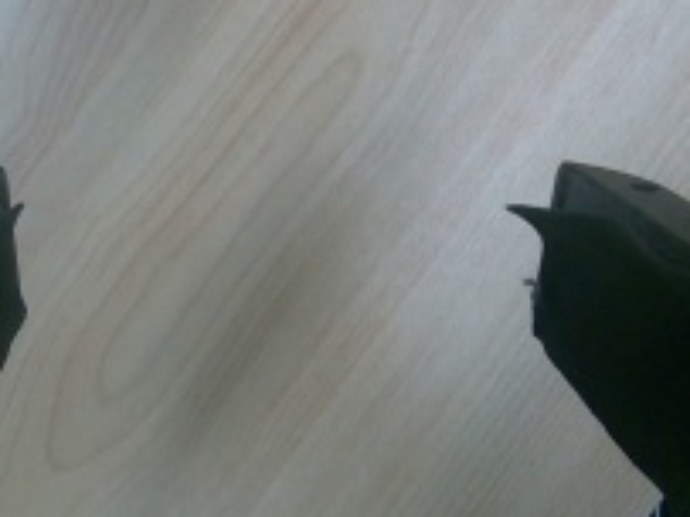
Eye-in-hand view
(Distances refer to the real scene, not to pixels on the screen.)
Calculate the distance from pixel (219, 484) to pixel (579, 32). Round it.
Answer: Around 14 cm.
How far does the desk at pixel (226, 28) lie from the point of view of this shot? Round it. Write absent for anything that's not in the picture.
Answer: Around 17 cm.
